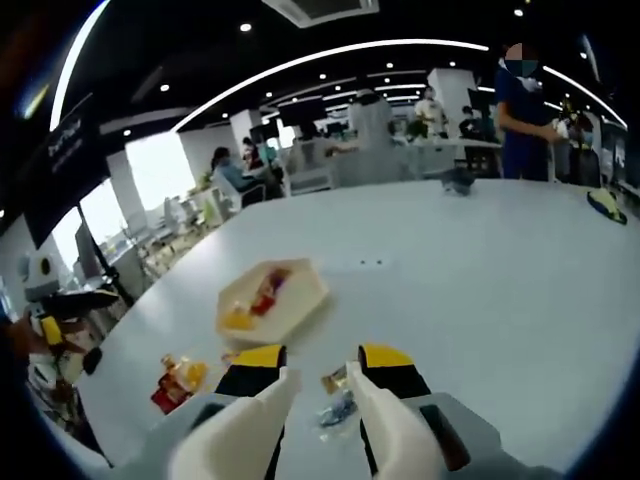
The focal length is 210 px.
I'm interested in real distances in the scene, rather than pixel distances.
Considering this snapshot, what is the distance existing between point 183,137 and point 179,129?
0.28 metres

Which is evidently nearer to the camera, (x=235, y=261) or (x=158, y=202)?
(x=235, y=261)

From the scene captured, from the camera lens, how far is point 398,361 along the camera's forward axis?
0.278ft

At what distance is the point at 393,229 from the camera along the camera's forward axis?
0.51 metres

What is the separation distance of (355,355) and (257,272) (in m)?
0.27

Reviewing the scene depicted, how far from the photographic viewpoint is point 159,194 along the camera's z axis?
3.76m

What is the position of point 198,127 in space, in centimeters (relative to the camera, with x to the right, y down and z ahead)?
(-360.2, -346.0, 458.8)

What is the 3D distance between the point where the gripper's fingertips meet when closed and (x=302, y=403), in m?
0.15

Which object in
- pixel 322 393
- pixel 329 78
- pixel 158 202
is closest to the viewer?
pixel 322 393

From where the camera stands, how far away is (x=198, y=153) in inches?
186.29

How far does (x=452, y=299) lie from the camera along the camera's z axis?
0.27 m

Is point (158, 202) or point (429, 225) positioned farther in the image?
point (158, 202)

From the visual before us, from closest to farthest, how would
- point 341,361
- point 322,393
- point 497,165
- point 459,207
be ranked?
point 322,393 → point 341,361 → point 459,207 → point 497,165

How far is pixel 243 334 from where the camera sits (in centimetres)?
28.7

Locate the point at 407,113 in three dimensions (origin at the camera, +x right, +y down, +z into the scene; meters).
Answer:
(2.463, -3.960, 4.987)

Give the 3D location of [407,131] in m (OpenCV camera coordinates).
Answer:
(1.135, -1.580, 2.409)

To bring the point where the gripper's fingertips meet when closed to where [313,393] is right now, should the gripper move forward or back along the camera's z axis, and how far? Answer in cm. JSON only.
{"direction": "forward", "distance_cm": 8.0}

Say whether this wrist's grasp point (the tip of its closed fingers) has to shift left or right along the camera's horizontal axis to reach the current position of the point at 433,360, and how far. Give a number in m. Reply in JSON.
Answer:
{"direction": "right", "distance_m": 0.120}

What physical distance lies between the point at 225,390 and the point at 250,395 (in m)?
0.01

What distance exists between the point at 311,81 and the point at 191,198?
4128 mm

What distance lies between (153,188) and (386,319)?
5.42m

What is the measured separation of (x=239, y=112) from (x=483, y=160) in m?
6.35

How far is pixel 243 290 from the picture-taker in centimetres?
40.3

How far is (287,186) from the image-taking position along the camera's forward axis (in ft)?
6.71

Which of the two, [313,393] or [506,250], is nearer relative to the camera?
[313,393]

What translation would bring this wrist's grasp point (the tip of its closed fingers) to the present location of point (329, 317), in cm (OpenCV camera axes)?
(-0.3, 5.1, 18.5)

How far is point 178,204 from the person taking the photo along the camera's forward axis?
3.39 m
